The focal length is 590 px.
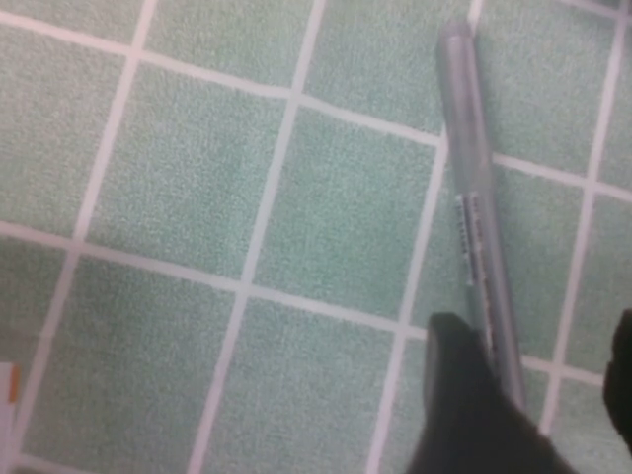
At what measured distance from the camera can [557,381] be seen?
152mm

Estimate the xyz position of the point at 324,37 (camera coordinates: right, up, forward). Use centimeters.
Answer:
(0.4, 5.3, 15.3)

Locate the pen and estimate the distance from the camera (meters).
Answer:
(479, 207), 0.154 meters

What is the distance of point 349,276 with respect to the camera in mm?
147

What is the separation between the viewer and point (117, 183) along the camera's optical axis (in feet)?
0.467

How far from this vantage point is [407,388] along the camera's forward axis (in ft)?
0.480

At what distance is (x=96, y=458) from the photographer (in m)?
0.135

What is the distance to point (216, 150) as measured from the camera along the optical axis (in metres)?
0.147

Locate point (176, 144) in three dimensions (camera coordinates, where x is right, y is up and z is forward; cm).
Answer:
(-3.2, 2.4, 14.5)

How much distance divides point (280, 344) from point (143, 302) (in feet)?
0.111

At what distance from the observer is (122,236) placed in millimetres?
141

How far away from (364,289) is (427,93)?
54 millimetres

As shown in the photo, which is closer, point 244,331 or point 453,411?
point 453,411

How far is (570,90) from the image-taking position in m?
0.160

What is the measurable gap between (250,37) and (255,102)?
0.017 m

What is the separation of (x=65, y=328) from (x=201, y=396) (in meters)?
0.035

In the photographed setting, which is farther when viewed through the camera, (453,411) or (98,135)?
(98,135)
